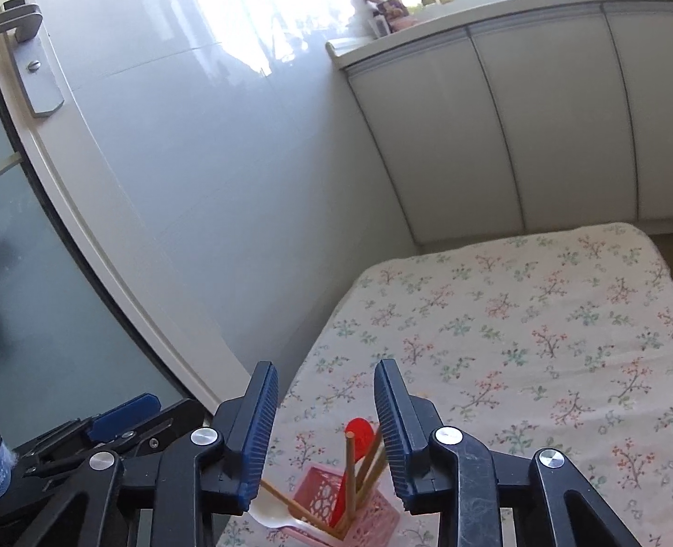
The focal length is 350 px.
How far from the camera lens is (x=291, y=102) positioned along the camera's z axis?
2.397 feet

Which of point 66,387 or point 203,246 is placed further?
point 203,246

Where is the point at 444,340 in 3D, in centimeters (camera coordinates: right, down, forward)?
(15.8, 9.7, 48.9)

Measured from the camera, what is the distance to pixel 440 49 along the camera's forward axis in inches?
29.86

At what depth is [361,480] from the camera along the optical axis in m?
0.237

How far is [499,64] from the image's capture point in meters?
0.713

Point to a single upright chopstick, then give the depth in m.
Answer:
(350, 481), 0.240 m

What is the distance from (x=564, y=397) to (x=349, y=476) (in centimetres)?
26.7

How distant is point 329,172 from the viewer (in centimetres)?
83.0

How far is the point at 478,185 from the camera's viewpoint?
95.9cm

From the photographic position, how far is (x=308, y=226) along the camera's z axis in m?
0.755

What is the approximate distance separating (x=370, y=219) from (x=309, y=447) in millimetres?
683

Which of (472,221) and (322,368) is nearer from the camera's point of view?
(322,368)

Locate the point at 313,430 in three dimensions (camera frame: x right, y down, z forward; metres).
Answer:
(-0.031, 0.213, 0.440)

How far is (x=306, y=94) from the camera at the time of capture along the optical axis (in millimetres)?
772

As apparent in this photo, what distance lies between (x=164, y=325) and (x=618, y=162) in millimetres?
1093

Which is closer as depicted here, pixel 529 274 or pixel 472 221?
pixel 529 274

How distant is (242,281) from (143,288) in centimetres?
26.8
